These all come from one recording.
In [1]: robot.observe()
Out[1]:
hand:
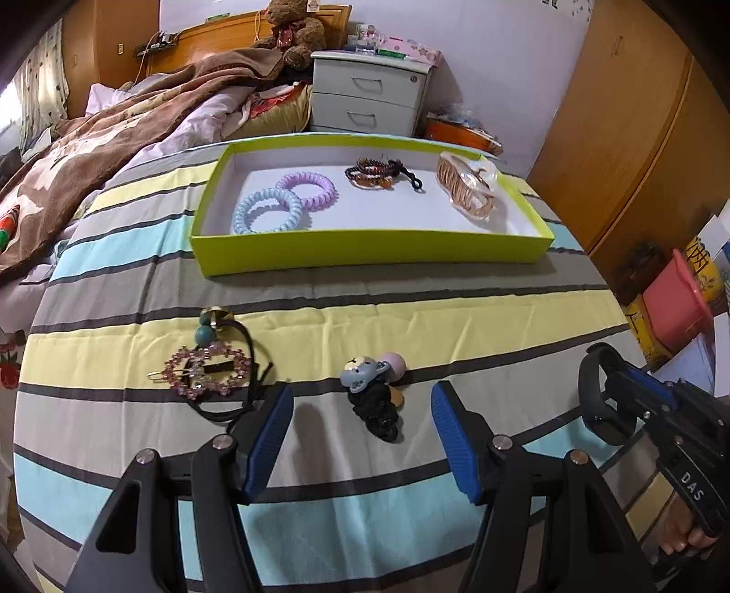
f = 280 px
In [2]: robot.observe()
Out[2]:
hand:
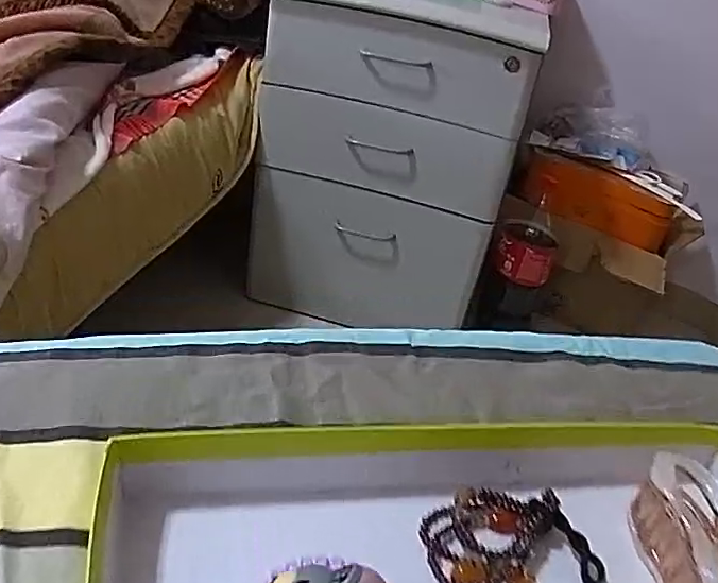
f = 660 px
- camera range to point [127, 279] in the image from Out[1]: 15 cm.
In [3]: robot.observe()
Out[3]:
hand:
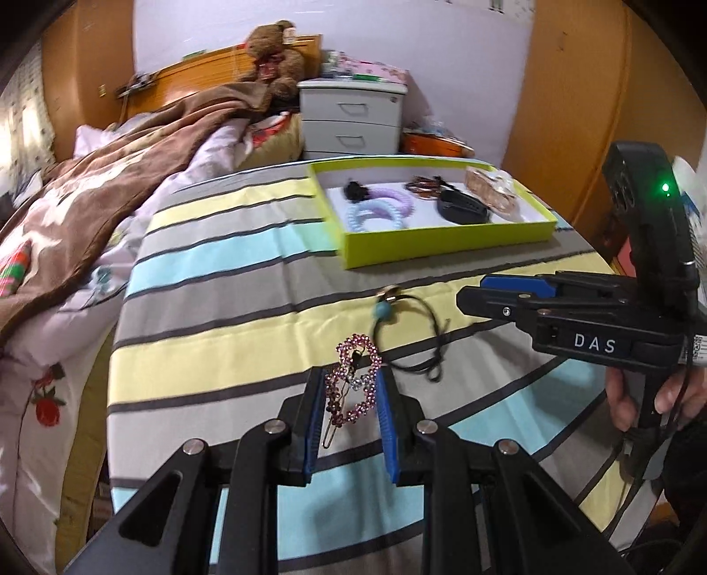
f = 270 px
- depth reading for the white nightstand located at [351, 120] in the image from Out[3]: 86 cm.
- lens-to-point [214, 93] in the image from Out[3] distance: 73 cm.
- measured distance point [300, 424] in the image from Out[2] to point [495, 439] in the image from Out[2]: 8 cm.
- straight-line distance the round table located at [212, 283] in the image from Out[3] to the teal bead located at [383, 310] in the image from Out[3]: 13 cm.
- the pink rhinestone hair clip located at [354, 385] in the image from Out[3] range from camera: 13 cm.
